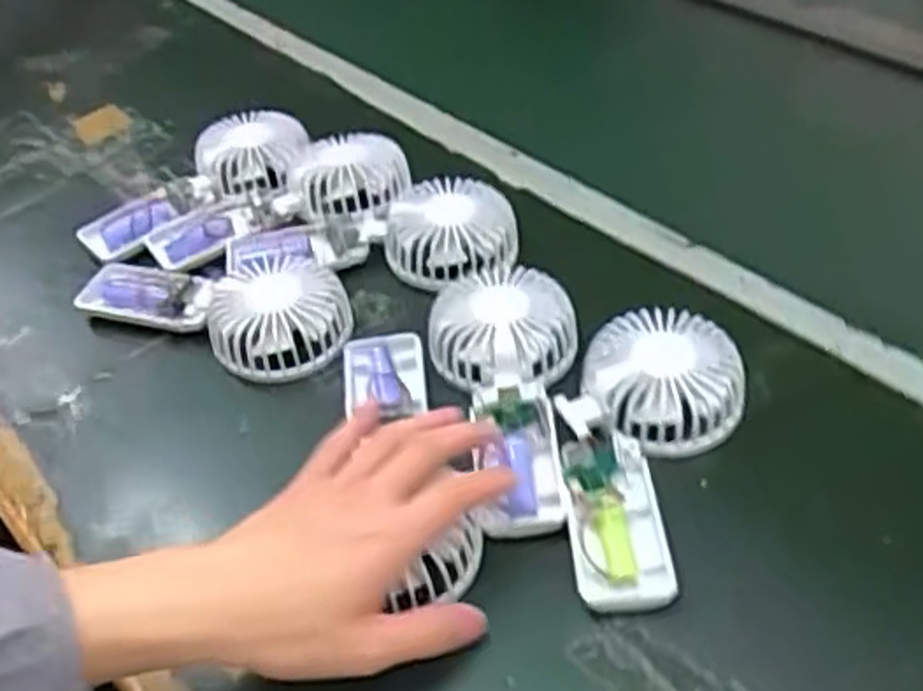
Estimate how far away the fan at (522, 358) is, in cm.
54.3
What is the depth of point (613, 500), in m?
0.496
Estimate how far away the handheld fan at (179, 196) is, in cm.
71.0
